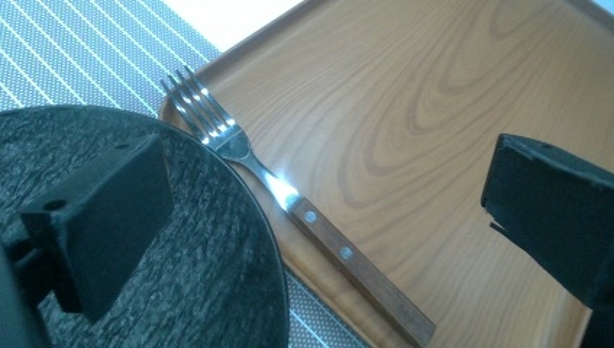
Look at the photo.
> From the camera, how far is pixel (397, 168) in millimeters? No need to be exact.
204
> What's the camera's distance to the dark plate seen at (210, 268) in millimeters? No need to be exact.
150
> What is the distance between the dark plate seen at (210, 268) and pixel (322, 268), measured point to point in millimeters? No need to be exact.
59
